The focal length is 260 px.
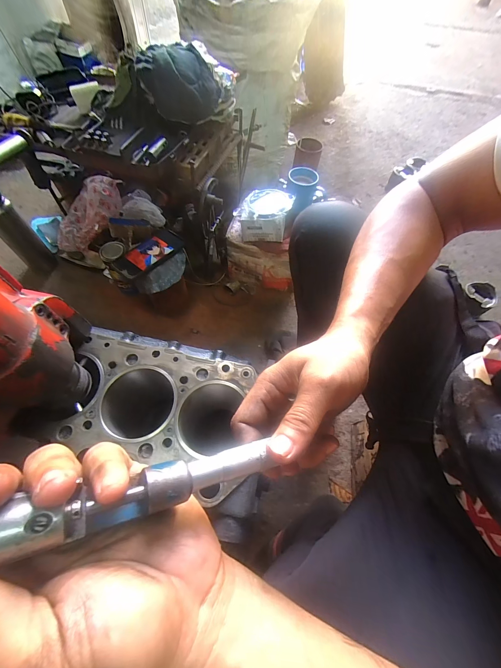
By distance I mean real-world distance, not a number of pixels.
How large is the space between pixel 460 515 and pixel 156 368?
0.40 metres

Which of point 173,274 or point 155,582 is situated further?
point 173,274

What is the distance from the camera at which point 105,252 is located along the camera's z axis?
0.68 meters

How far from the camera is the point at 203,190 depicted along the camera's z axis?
582 mm

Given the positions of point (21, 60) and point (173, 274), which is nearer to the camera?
point (173, 274)

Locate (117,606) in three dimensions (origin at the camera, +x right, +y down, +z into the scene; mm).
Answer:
(-52, 107, 104)

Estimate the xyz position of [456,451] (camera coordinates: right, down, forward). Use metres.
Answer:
(0.212, 0.121, 0.269)

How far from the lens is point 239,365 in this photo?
39.1 cm

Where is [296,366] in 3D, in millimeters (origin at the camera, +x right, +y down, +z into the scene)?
(34, 24, 194)

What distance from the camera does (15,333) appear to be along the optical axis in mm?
229

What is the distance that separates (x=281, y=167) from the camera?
42.23 inches

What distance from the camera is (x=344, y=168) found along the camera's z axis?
3.946 feet

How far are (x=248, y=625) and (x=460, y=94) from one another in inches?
100.09

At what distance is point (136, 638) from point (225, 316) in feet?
2.33

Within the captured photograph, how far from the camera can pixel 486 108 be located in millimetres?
1530

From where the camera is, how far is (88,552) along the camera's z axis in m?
0.13

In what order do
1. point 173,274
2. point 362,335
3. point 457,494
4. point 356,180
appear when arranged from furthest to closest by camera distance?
point 356,180 > point 173,274 > point 457,494 > point 362,335

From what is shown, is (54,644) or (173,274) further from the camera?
(173,274)

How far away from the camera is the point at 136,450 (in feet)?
1.08

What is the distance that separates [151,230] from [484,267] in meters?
1.12

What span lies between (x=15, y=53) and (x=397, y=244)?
183.6cm

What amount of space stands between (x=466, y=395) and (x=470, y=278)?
2.890 ft

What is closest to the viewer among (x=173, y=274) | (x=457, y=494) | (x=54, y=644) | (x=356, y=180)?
(x=54, y=644)
